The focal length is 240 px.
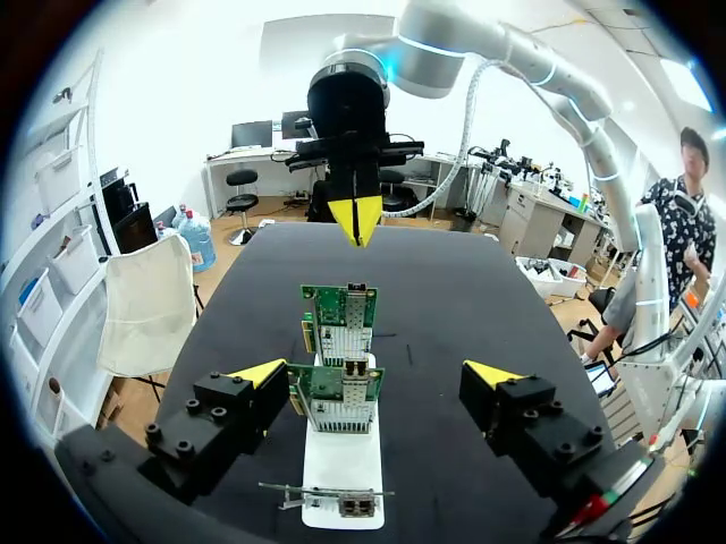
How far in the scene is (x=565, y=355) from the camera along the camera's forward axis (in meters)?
0.32

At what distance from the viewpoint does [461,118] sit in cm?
227.5

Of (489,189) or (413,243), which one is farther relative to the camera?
(489,189)

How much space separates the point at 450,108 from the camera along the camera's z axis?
221.1cm

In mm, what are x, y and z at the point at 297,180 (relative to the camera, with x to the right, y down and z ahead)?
(-952, -1208, 2715)

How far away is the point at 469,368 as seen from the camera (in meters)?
0.10

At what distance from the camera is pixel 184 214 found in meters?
1.41

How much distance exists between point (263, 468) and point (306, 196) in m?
3.01

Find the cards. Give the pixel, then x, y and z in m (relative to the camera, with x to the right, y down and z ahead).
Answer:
(338, 398), at (-0.025, 0.087, 0.155)

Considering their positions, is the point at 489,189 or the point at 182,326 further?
the point at 489,189

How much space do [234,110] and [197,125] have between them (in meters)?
0.75

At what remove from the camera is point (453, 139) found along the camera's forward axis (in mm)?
2428

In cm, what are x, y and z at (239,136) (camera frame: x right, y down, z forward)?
(-170.4, -179.2, 230.0)

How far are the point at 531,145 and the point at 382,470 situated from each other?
3.48 m

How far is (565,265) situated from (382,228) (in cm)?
208.0

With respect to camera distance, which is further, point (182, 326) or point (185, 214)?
point (185, 214)

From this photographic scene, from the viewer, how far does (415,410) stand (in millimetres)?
254

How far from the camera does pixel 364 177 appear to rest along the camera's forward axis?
202mm
